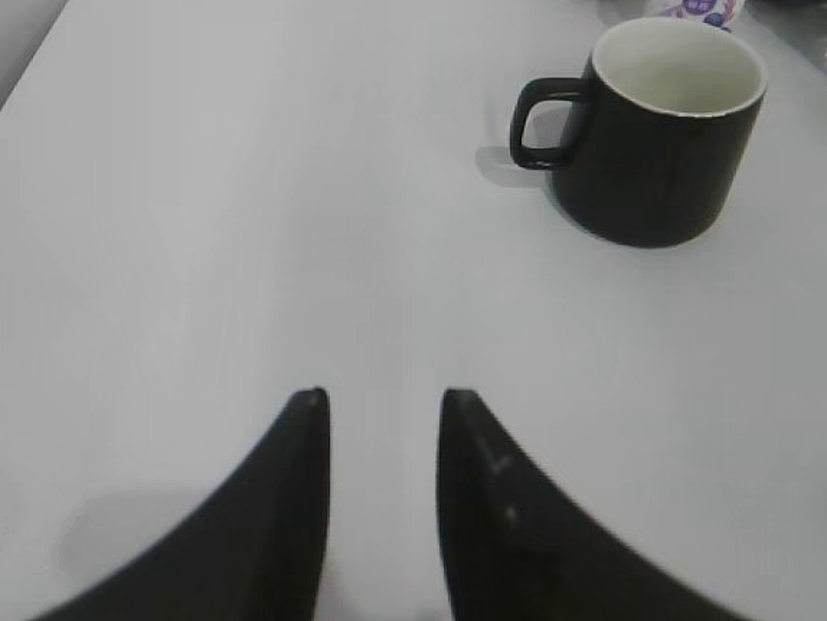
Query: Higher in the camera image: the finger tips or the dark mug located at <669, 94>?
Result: the dark mug located at <669, 94>
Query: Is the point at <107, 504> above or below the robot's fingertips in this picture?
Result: below
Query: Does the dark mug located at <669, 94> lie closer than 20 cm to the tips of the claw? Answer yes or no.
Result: no
